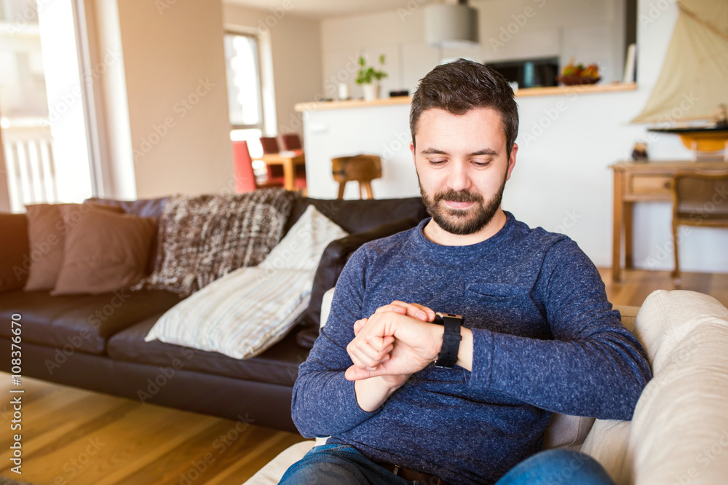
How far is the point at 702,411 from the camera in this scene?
0.70 metres

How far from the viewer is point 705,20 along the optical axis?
12.1 ft

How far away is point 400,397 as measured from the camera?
105 cm

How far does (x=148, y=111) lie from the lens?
176 inches

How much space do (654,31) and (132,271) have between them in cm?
354

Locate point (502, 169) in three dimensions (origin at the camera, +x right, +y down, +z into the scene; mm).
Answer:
(253, -133, 1085)

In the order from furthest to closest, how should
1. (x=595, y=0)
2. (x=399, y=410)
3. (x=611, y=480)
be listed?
(x=595, y=0)
(x=399, y=410)
(x=611, y=480)

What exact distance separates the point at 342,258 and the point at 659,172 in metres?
2.68

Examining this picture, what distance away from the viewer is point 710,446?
2.10ft

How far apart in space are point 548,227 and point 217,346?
318cm

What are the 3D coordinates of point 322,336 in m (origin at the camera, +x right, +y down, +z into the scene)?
(-0.08, 0.18, 1.16)

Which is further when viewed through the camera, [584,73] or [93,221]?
[584,73]

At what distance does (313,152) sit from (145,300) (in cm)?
303

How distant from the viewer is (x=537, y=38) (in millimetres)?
7766

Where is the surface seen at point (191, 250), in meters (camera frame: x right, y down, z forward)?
(-0.77, 0.04, 2.68)

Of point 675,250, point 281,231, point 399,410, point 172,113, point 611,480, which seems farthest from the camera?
point 172,113

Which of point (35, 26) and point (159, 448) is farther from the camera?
point (35, 26)

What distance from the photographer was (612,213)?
414 centimetres

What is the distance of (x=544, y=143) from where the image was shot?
4359 millimetres

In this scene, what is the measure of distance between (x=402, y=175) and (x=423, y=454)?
4.06 m

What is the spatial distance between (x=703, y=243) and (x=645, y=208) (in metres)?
0.43

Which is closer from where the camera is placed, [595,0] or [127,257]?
[127,257]

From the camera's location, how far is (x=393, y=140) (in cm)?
495
